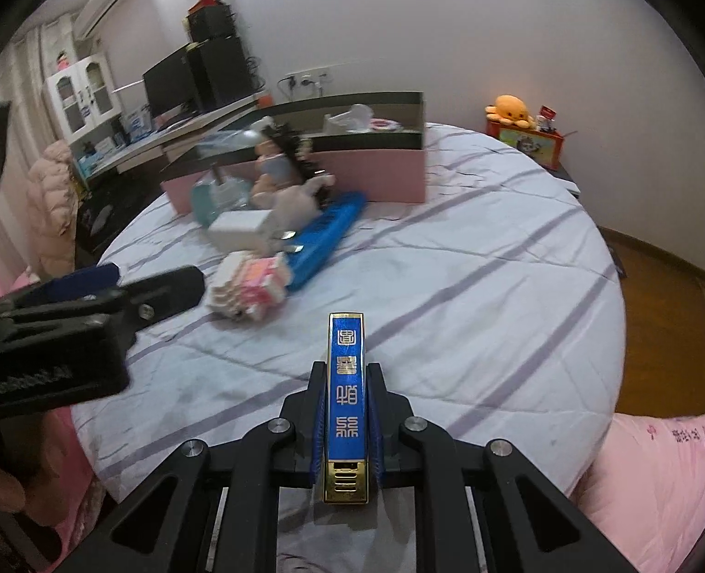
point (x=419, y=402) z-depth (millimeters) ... 113
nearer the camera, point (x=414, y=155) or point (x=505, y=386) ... point (x=505, y=386)
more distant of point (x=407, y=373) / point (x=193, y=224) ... point (x=193, y=224)
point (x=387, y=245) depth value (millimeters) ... 187
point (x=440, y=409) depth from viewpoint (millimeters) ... 109
